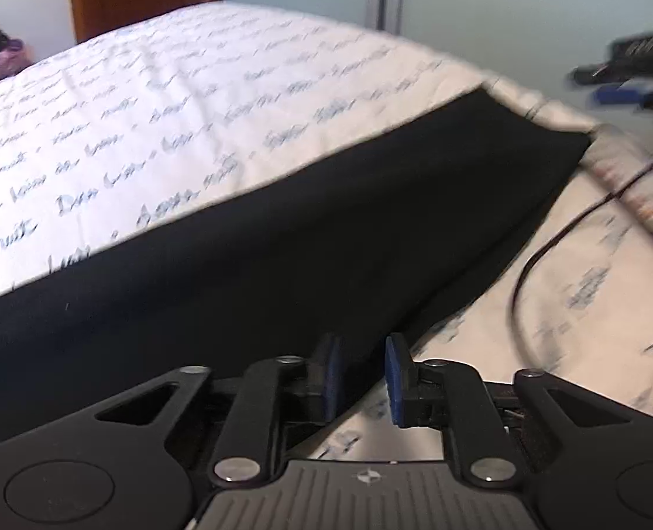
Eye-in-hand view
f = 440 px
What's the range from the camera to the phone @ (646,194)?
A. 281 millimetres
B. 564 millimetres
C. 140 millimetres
A

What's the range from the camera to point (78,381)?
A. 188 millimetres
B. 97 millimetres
A

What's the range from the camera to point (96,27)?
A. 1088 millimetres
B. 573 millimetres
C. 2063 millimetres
C

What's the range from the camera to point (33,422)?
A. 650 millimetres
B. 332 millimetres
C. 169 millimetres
C

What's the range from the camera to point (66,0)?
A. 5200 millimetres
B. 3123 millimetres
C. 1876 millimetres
C

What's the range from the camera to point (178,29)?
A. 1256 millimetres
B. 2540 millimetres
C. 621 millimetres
C

